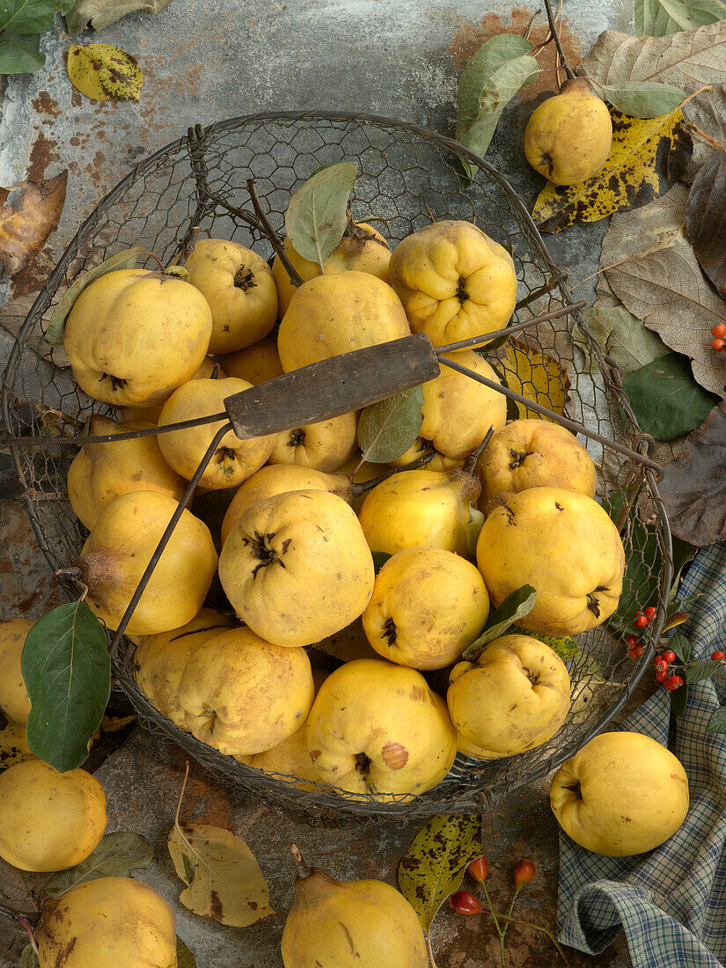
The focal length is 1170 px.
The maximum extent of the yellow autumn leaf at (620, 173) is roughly 13 cm.
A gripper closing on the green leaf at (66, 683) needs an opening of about 4 cm.
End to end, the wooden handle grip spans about 10 cm.
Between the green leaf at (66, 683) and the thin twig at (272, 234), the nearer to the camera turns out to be the green leaf.
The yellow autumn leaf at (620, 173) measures 8 cm across.
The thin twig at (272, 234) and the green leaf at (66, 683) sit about 29 cm from each other.
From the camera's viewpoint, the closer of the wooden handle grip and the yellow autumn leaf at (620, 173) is the wooden handle grip.
